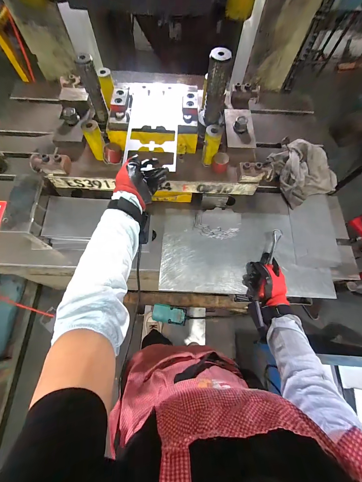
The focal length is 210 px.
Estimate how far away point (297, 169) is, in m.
0.66
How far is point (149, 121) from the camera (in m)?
0.51
